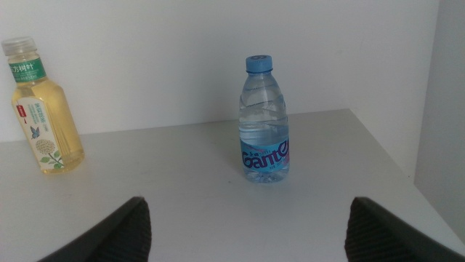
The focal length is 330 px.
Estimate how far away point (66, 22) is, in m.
0.561
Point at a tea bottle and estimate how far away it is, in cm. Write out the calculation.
Position in the image: (43, 109)
Opposite edges: (13, 38), (66, 171)
Apparent size = √((66 - 13)² + (171 - 38)²) = 143 px
True size ≈ 20.7 cm
Depth = focal length · true size / apparent size = 330 · 20.7 / 143 = 47.8 cm
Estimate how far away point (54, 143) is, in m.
0.503
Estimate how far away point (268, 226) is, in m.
0.365
